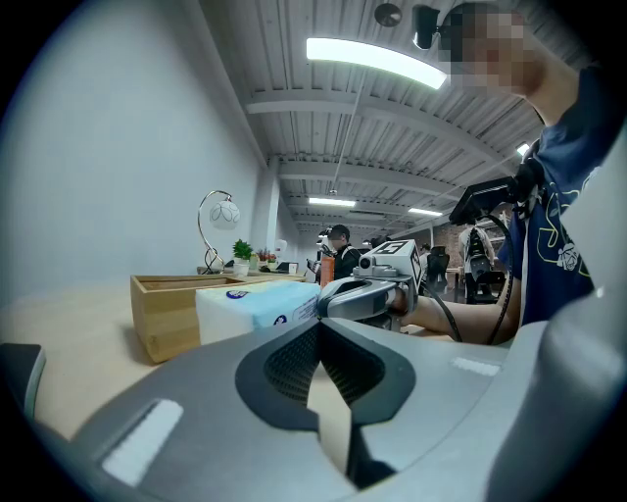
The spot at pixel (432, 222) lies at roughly 16 feet from the camera.
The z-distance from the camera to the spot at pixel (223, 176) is 5 feet.
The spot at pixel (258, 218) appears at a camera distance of 9 feet.
